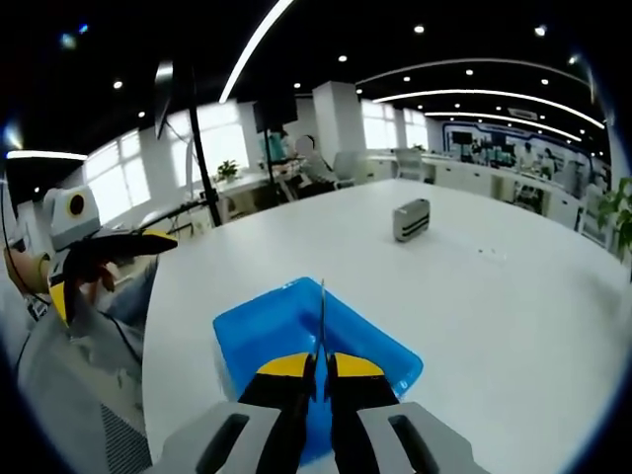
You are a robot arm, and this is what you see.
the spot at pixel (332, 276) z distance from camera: 0.333 m
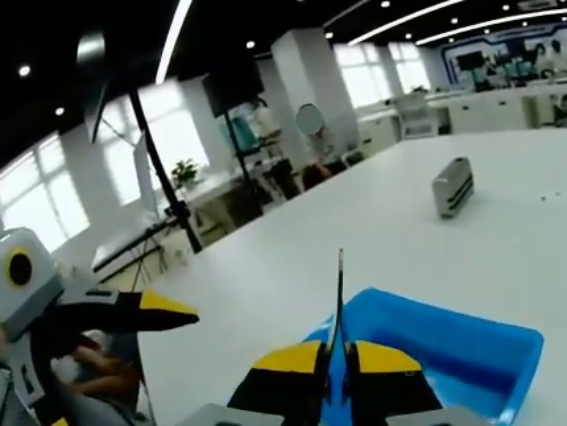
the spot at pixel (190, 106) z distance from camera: 4.160 m
